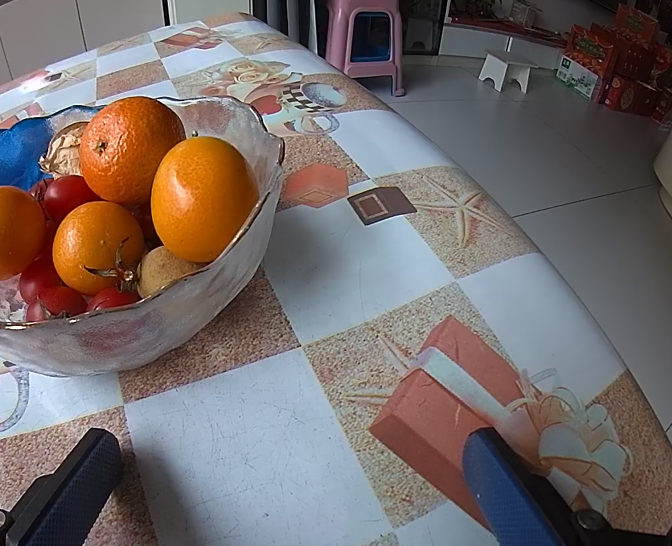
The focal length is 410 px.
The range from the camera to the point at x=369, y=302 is 0.5 ft.
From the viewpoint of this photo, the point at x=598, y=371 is 0.4 ft away.
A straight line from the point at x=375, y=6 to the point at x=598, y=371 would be 5.2 ft long.
